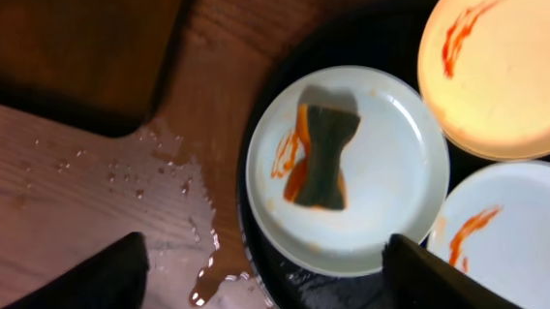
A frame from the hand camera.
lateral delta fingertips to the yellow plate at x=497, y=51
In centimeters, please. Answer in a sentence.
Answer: For the fingers to line up with the yellow plate at x=497, y=51, the hand should shift 22 cm to the right.
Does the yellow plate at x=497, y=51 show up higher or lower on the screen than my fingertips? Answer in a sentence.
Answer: The yellow plate at x=497, y=51 is higher in the camera image.
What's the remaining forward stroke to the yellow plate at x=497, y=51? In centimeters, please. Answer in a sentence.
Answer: The approach depth from the fingertips to the yellow plate at x=497, y=51 is about 23 cm.
